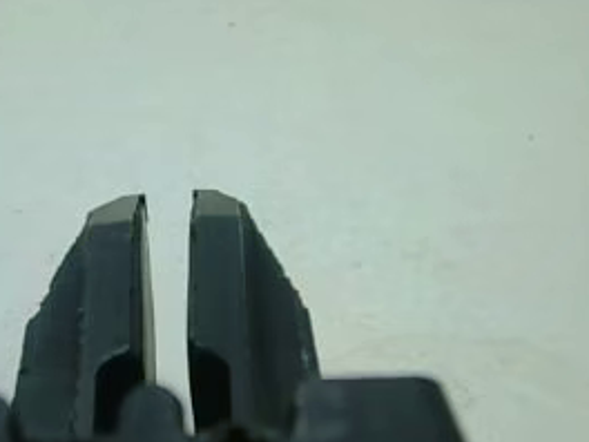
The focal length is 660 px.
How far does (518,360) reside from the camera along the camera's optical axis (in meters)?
0.146

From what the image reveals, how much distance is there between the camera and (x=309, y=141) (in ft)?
0.702

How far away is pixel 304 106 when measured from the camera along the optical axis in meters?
0.233

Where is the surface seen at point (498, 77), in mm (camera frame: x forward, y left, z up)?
(253, -71, 51)

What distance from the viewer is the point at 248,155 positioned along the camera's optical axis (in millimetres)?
206

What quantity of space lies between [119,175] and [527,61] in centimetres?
16.0

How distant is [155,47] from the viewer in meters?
0.270

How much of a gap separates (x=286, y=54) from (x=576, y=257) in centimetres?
13.8

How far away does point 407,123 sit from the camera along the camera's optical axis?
224 millimetres

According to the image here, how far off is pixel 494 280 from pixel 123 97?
0.460 ft

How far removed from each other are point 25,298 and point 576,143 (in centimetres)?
16.7

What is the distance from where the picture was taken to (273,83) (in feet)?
0.806

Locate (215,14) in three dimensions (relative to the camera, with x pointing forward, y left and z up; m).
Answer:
(0.299, 0.036, 0.093)

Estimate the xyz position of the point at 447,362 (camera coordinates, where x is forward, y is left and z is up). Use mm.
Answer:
(144, -31, -29)

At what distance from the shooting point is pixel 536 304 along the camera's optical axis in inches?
6.30

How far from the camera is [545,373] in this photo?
144 millimetres

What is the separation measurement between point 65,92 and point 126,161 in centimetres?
5.8
